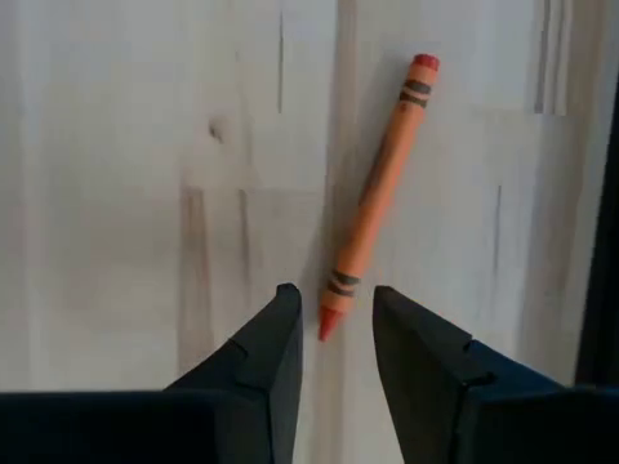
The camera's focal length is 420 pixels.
<question>Is the spot at (274, 360) in excess of 0.036 m from the lens? (yes/no)</question>
<answer>Yes.</answer>
<question>Is the spot at (444, 298) in excess of 0.076 m from the lens? (yes/no)</question>
<answer>Yes.</answer>
<question>Is the spot at (325, 68) in excess of 0.06 m from the lens? (yes/no)</question>
<answer>Yes.</answer>
